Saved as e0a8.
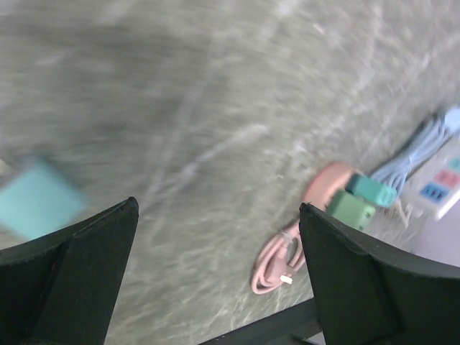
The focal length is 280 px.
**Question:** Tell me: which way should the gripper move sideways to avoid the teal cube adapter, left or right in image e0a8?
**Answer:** left

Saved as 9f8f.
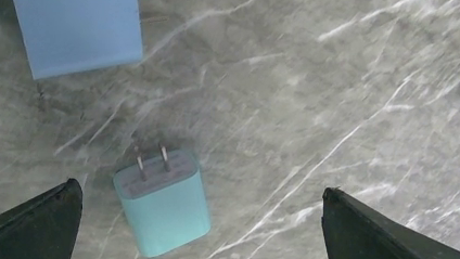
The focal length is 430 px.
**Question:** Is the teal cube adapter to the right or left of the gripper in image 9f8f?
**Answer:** left

